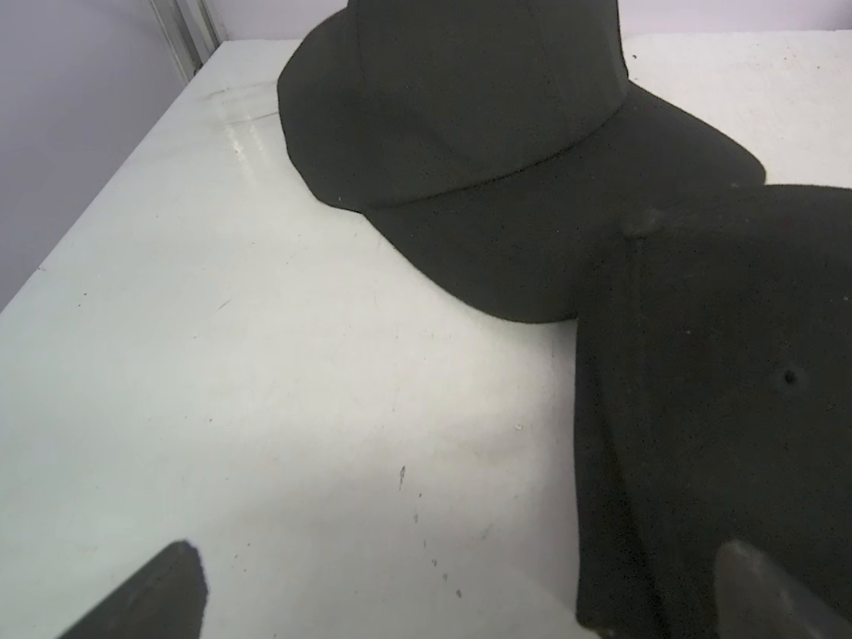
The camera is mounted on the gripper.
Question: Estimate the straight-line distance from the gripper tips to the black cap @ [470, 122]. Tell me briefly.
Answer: Something like 7 inches.

